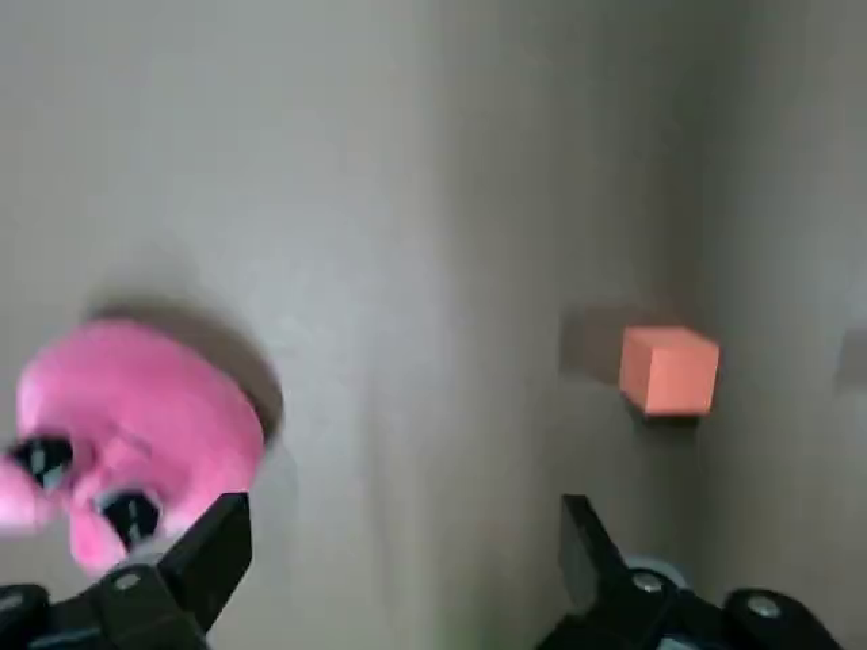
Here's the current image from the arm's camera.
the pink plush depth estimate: 37.7cm.
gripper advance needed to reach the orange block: 30.4cm.
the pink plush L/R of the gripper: Left.
